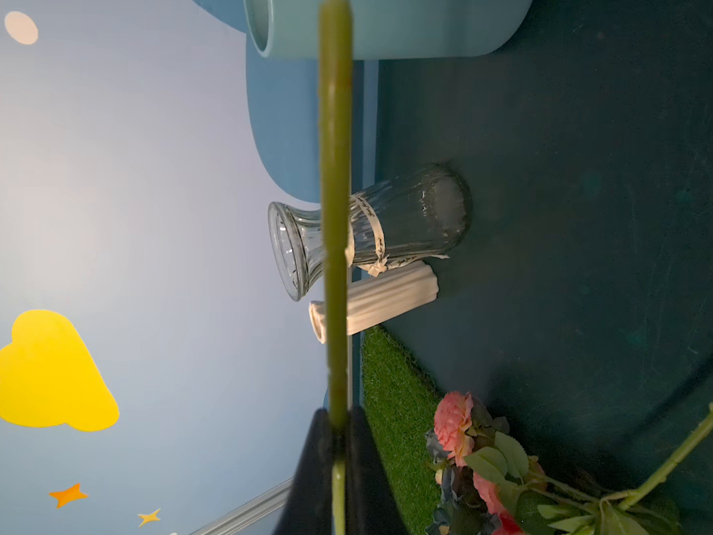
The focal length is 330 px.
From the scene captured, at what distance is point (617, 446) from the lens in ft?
1.026

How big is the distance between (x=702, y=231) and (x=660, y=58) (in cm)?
10.4

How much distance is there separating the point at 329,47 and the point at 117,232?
1.549ft

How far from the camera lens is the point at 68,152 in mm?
346

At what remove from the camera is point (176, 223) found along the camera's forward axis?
0.448 meters

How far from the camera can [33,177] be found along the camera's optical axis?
0.341 meters

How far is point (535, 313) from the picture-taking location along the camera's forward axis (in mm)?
346

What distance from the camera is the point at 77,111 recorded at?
334 mm

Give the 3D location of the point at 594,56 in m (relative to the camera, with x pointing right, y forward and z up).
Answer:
(0.169, 0.242, 0.141)

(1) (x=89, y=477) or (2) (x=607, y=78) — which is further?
(1) (x=89, y=477)

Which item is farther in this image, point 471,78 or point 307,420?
point 307,420

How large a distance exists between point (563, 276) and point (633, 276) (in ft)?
0.171

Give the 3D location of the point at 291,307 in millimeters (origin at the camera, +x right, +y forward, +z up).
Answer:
(-128, 635, -71)

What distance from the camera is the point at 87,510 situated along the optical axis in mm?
622

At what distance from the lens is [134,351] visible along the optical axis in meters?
0.508

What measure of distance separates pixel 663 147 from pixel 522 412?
0.924 ft

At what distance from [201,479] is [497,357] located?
0.708m

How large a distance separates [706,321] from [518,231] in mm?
138

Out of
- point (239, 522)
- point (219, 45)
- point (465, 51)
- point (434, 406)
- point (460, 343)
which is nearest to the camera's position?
point (465, 51)

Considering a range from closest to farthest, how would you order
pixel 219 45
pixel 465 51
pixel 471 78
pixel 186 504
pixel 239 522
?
pixel 465 51
pixel 471 78
pixel 219 45
pixel 186 504
pixel 239 522

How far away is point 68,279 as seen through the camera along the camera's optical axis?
410 mm

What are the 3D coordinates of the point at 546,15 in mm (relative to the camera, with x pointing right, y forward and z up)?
(146, 258, 182)

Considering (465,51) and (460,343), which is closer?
(465,51)
